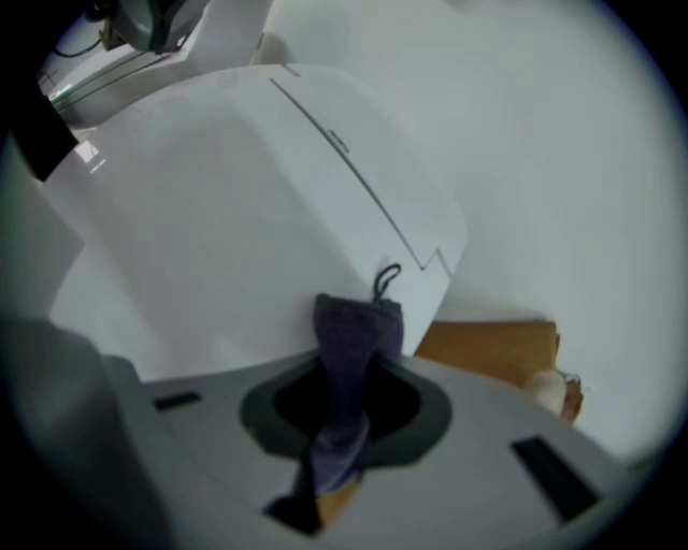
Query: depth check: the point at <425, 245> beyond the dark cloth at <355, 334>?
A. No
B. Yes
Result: B.
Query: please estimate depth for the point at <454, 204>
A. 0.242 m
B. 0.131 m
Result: A.
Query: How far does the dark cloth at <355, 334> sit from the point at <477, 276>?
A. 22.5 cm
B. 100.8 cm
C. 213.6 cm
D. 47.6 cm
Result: D.
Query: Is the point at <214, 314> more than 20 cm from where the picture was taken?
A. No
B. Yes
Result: A.
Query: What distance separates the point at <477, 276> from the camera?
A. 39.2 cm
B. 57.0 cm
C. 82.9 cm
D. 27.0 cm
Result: A.
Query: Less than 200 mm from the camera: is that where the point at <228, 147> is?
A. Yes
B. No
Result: A.
